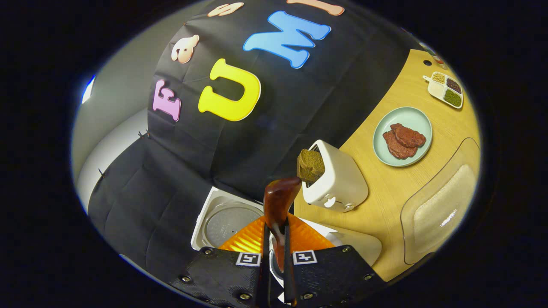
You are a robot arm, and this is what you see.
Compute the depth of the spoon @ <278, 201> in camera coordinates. Around 96 millimetres
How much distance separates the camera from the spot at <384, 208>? Around 249 millimetres
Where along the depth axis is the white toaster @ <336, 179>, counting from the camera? Around 290 millimetres
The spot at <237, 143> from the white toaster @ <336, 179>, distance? Around 562 millimetres
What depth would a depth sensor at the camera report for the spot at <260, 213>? Around 341 millimetres
